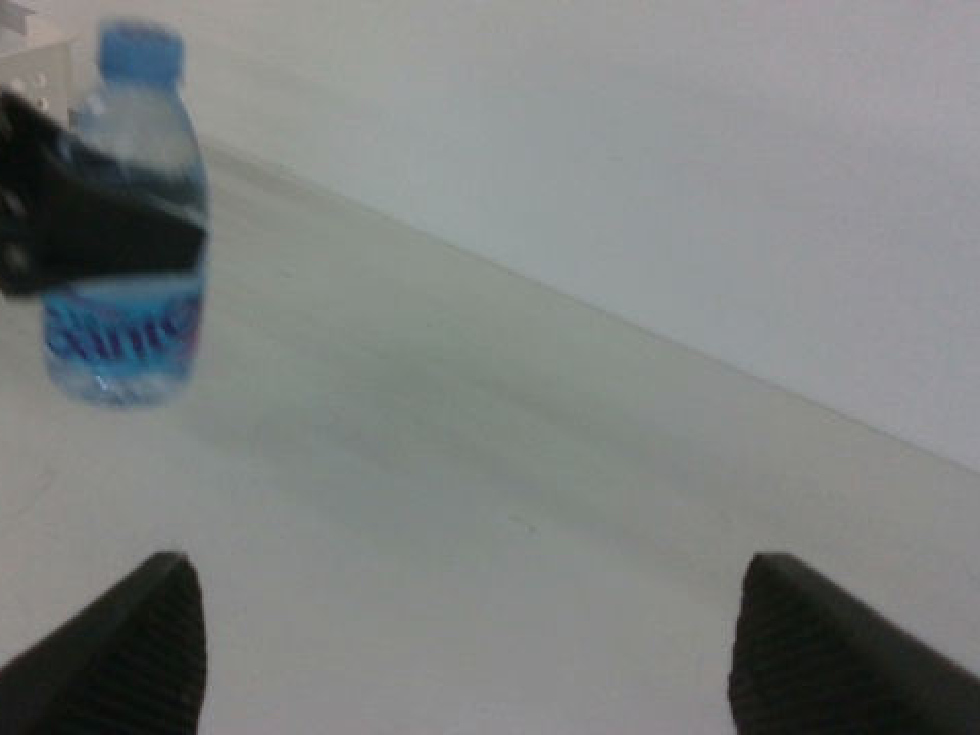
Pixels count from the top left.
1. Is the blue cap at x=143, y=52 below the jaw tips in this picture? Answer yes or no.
No.
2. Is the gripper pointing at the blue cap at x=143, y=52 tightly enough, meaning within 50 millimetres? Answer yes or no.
no
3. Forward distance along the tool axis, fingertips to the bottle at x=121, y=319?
Close to 24.7 centimetres.
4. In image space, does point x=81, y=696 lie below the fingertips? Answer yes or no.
Yes.
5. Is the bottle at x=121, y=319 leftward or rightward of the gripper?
Left!
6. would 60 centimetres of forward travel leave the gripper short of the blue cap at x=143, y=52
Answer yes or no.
no
